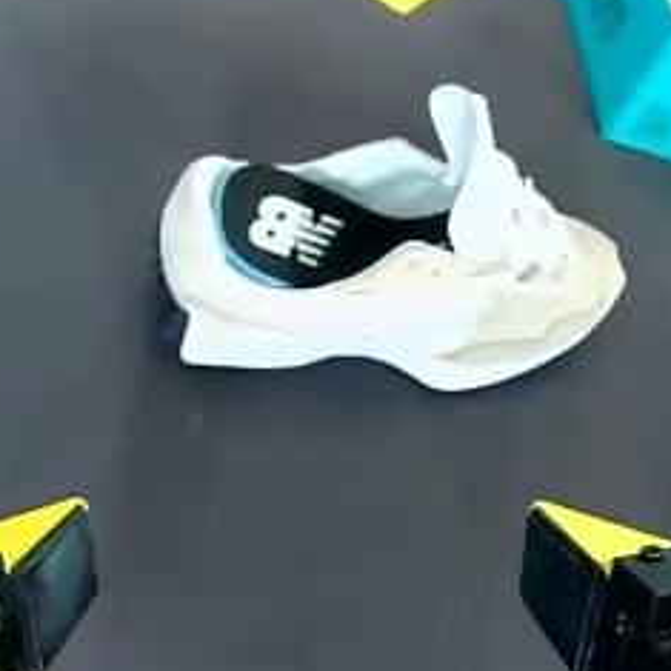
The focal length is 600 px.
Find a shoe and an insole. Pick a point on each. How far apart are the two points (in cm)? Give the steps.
Shoe: pixel (349, 246), depth ≈ 31.9 cm
Insole: pixel (292, 232), depth ≈ 29.5 cm
Offset across the image ≈ 3.0 cm
Depth offset = 31.9 − 29.5 = 2.4 cm
Distance = √(offset across the image² + depth offset²) = √(3.0² + 2.4²) = 3.8 cm
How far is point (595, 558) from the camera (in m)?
0.078
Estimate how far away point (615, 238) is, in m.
0.430
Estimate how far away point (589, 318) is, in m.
0.342
